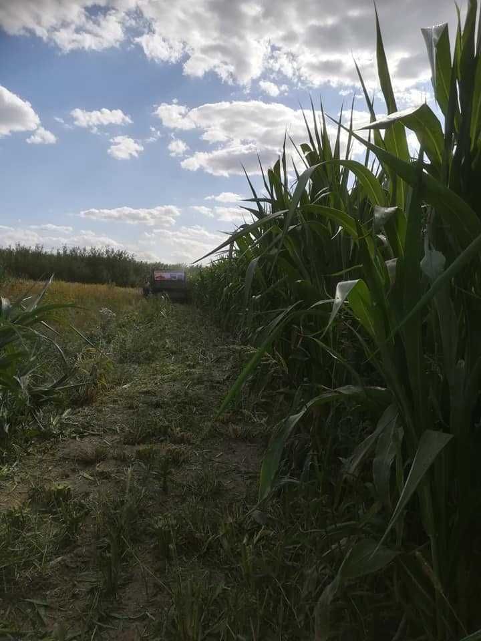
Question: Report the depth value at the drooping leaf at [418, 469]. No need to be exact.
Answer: 7 ft

